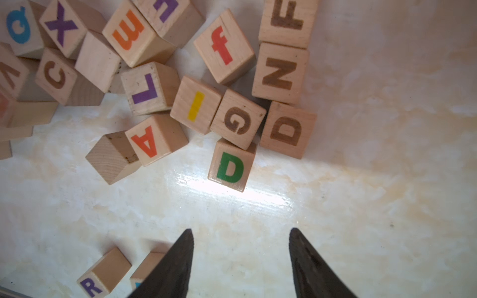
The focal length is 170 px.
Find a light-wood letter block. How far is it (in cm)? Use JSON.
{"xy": [222, 45], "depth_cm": 10.4}
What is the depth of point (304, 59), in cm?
10.0
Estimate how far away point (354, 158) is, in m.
0.135
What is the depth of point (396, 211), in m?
0.139
